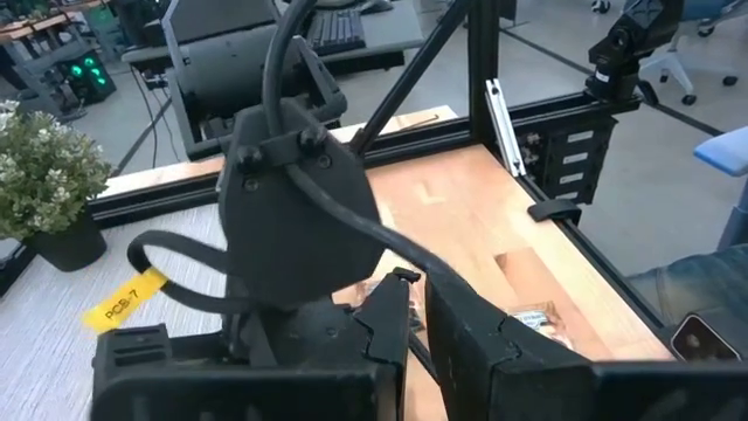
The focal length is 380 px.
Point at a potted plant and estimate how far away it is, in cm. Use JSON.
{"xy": [55, 168], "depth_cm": 43.2}
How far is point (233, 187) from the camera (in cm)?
13.3
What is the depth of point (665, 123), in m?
2.04
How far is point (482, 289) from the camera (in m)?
0.40
